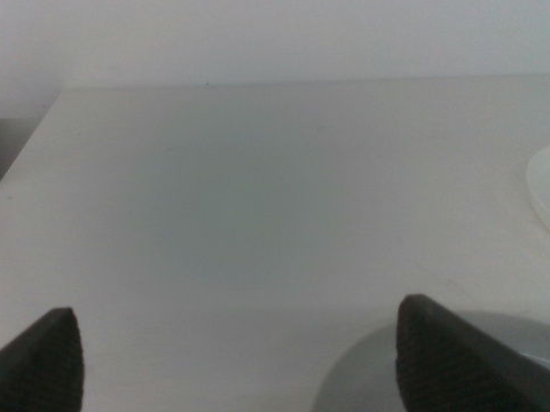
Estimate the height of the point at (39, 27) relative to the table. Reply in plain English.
Its height is 0.075 m.
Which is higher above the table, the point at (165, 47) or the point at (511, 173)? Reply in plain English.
It's the point at (165, 47).
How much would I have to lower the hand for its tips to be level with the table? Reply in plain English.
I'd estimate 0.134 m.
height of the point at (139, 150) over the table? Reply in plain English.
It's 0.000 m up.
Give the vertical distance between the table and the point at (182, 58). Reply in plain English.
Its height is 0.035 m.
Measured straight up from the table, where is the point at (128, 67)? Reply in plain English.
Its height is 0.026 m.
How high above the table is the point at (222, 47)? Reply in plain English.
Its height is 0.047 m.
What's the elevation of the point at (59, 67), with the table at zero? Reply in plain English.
It's 0.029 m up.
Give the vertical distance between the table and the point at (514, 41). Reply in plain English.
Its height is 0.043 m.
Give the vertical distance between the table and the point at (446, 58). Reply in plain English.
It's 0.025 m up.
